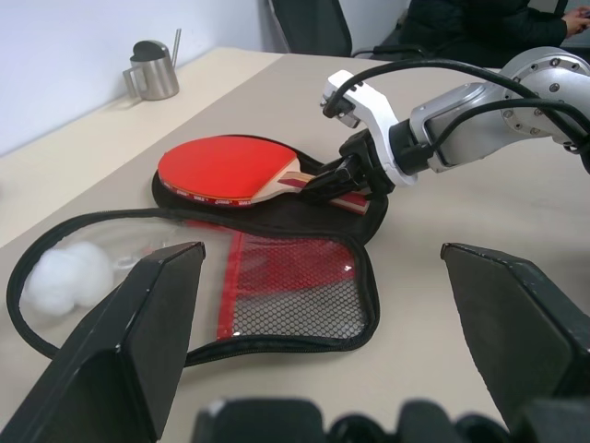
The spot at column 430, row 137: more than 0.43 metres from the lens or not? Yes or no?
No

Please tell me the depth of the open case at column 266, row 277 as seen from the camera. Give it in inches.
11.9 inches

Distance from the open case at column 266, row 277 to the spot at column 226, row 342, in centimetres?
7.0 centimetres

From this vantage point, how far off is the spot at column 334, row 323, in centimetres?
27.1 centimetres

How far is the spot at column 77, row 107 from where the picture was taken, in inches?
24.6 inches

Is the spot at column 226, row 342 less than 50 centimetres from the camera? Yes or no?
Yes

